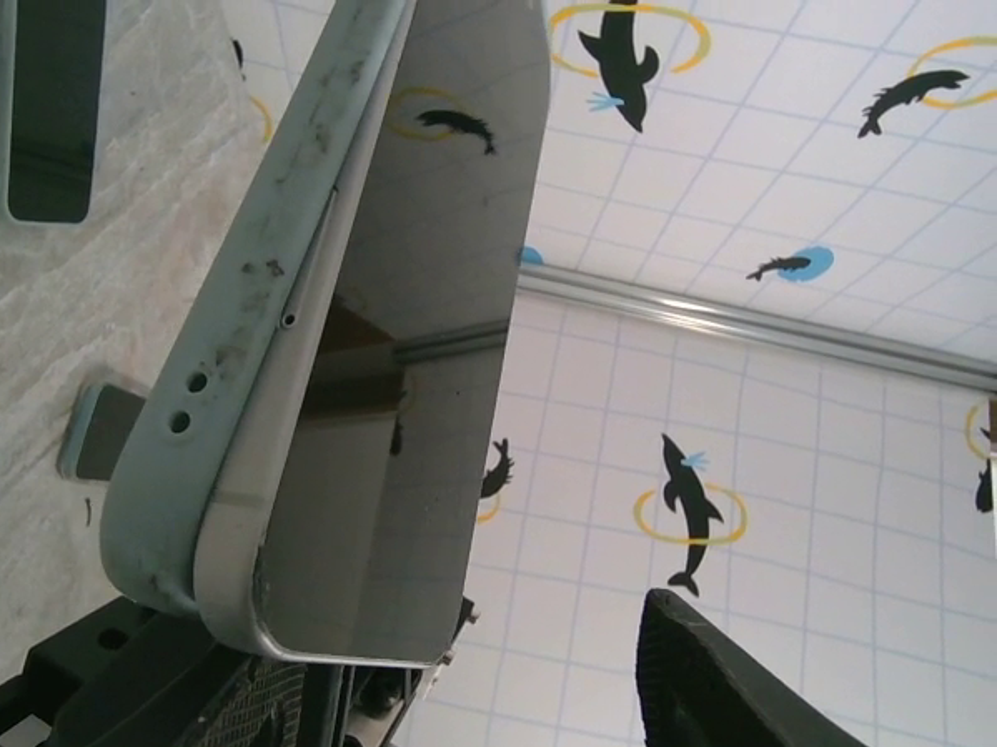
Exercise: find the lateral displacement from the fingertips to the phone near x=49, y=42. Answer in a sentence.
=> Taken left-right from the claw, the phone near x=49, y=42 is located 22 centimeters left.
If the end effector travels 15 centimeters straight along where it's pointed, does it stop short of the phone near x=49, y=42? True or false?
=> True
Homework: in the wrist camera image, how far above or below the gripper axis is the phone near x=49, y=42? Answer in a sentence.
=> Aligning the fingers with the phone near x=49, y=42, as seen in the wrist camera, takes a vertical move of 8 centimeters up.
